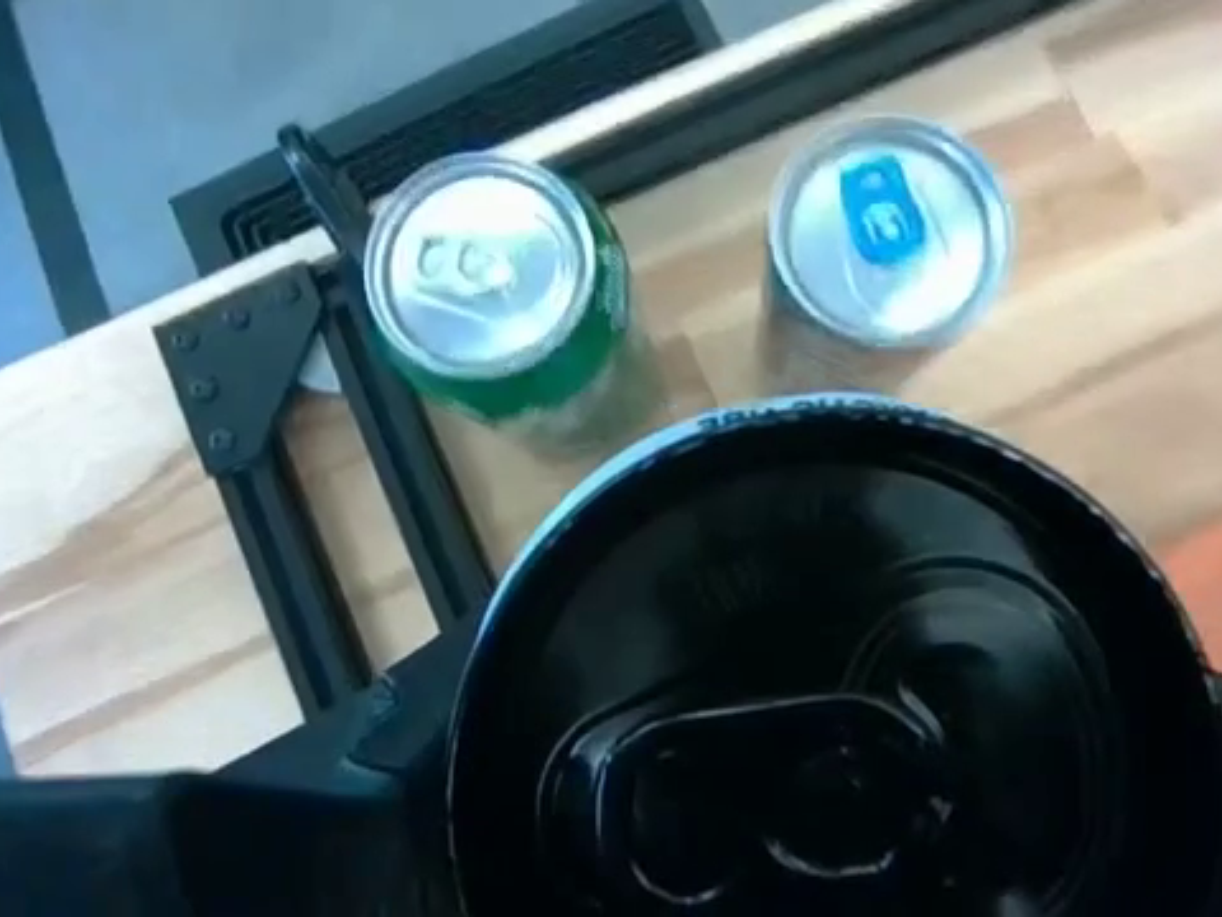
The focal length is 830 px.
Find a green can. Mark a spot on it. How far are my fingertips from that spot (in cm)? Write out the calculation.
Where the fingertips would meet: at (781, 611), depth ≈ 11.0 cm
Green can: at (497, 266), depth ≈ 19.2 cm
Forward = object depth - fingertip depth = 19.2 - 11.0 = 8.2 cm
Right of the fingertips ≈ -5.8 cm
Down from the fingertips ≈ -6.6 cm
Total distance = sqrt(forward^2 + right^2 + down^2) = sqrt(8.2^2 + (-5.8)^2 + (-6.6)^2) = 12.0 cm
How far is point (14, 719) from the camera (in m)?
0.30
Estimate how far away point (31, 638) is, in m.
0.31
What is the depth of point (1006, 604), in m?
0.07
